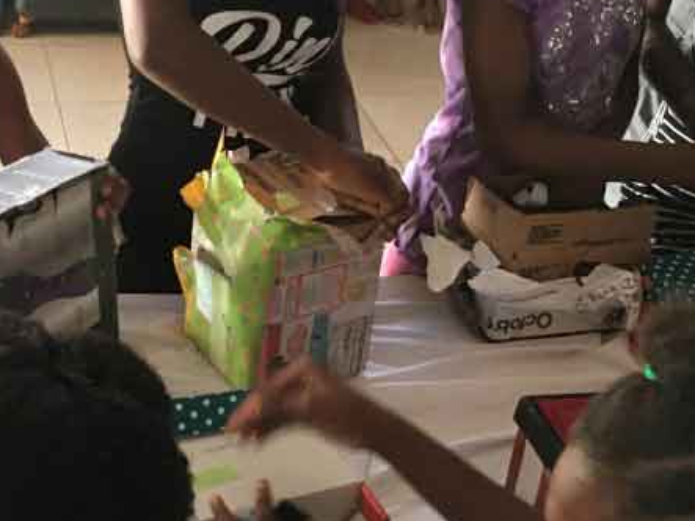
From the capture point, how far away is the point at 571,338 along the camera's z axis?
1646 mm

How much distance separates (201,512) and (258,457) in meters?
0.10

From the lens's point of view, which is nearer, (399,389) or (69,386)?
(69,386)

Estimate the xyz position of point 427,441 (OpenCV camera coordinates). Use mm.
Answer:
(78, 182, 1259)

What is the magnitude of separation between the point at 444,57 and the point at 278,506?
0.87m

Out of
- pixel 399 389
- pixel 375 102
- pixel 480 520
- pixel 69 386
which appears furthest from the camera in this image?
pixel 375 102

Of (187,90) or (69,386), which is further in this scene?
(187,90)

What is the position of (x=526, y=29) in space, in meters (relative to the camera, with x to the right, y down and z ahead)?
(0.24, -0.31, 1.66)

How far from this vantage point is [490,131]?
170 cm

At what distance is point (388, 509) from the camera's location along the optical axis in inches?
51.5

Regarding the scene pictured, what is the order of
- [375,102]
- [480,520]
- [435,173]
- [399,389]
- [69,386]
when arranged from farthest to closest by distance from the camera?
[375,102]
[435,173]
[399,389]
[480,520]
[69,386]

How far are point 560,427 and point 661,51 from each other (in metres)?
0.90

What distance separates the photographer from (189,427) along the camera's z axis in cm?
131

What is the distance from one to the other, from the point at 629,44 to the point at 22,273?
1008 millimetres

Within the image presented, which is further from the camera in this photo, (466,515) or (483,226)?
(483,226)

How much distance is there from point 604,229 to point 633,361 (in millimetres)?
185

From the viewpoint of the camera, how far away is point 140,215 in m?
1.81

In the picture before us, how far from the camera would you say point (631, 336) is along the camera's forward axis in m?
1.55

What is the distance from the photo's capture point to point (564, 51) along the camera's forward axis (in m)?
1.71

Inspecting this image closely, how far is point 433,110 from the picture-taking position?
435 cm

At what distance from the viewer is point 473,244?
5.46ft

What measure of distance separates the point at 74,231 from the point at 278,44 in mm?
586

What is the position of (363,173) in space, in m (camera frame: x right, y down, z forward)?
(0.02, -0.10, 1.44)
